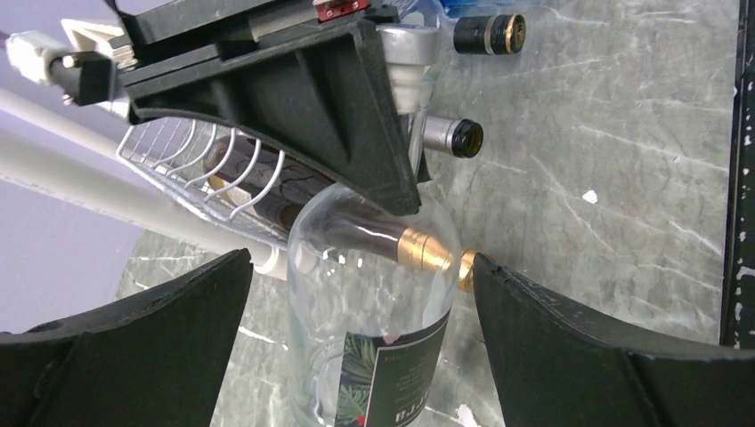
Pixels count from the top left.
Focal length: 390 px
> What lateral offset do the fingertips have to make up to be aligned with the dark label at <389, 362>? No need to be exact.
12 millimetres right, approximately.
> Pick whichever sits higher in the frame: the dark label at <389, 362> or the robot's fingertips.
In the frame, the robot's fingertips appear higher than the dark label at <389, 362>.
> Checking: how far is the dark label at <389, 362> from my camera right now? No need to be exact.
The camera is 167 millimetres from the dark label at <389, 362>.
